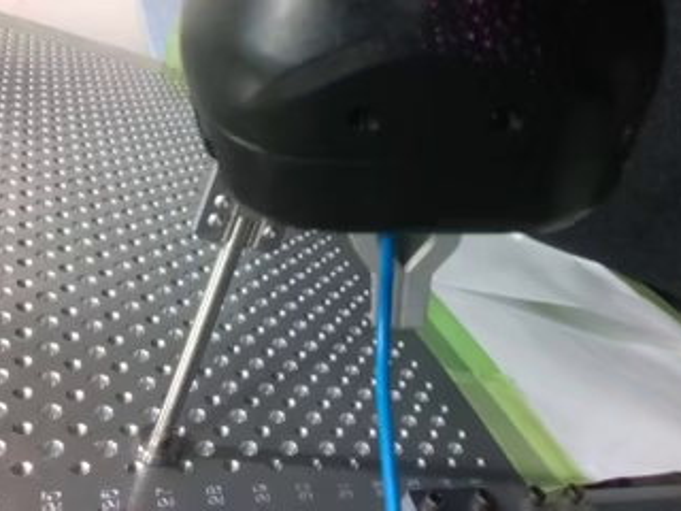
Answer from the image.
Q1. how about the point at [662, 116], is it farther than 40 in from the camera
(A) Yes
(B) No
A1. B

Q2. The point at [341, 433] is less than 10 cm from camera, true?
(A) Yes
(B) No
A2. B

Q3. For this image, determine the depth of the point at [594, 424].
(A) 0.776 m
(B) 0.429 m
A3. B

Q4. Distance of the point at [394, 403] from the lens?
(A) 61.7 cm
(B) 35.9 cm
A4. B

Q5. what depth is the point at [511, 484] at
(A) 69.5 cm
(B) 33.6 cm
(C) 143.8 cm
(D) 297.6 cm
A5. B

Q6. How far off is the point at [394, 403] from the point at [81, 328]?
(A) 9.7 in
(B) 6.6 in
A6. B

